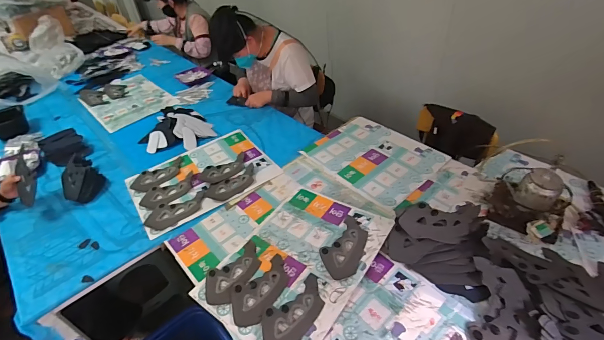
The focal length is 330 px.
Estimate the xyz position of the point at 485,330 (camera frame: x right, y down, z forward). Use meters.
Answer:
(0.463, 0.404, 0.839)

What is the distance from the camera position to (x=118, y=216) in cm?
124.5

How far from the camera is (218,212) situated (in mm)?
1213

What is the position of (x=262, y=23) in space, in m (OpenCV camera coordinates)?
(-0.202, -0.749, 1.703)

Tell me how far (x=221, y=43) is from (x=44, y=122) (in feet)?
3.714

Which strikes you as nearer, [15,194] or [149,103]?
[15,194]

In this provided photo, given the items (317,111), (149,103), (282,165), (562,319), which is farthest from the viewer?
(317,111)

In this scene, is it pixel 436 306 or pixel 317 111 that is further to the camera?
pixel 317 111

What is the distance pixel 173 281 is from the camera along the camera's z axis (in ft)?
5.816

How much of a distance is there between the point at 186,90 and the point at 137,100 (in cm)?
29.7

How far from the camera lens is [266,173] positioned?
1346mm

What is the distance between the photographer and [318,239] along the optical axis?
1.081 meters

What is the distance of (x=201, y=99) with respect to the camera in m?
1.877

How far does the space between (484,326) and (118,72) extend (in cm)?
253.2

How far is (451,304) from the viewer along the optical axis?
2.933ft

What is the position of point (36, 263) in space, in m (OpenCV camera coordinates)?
(-0.884, 0.312, 1.110)

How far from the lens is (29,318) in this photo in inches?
37.92

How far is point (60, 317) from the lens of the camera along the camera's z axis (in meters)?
1.078

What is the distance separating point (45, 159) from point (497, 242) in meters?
1.896

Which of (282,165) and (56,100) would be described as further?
(56,100)

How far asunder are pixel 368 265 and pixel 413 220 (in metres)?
0.196

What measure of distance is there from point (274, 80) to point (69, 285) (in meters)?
1.270

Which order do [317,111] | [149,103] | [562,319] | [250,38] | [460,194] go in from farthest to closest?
[317,111]
[149,103]
[250,38]
[460,194]
[562,319]
